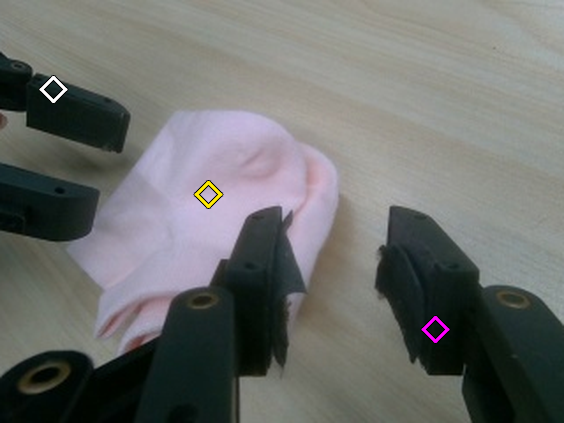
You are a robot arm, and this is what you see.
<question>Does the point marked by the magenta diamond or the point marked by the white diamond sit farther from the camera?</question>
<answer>The point marked by the white diamond.</answer>
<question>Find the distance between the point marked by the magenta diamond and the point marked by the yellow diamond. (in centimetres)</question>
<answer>9.3 centimeters.</answer>
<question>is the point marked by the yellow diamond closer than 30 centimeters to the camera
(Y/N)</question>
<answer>Y.</answer>
